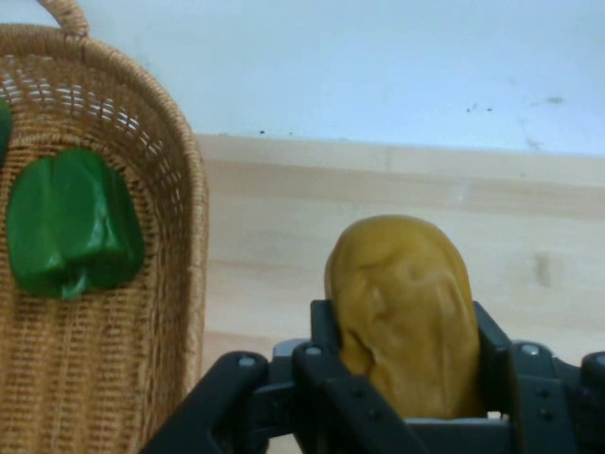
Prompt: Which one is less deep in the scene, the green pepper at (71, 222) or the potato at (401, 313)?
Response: the potato

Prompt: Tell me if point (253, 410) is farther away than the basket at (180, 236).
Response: no

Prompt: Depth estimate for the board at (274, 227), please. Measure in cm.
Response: 39.1cm

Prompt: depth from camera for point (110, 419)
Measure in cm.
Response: 34.9cm

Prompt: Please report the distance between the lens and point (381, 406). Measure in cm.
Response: 10.3cm

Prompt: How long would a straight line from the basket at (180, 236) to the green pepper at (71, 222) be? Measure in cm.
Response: 6.3cm

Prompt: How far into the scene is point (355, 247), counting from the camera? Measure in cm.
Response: 16.6cm

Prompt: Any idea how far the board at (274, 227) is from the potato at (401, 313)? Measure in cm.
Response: 24.4cm

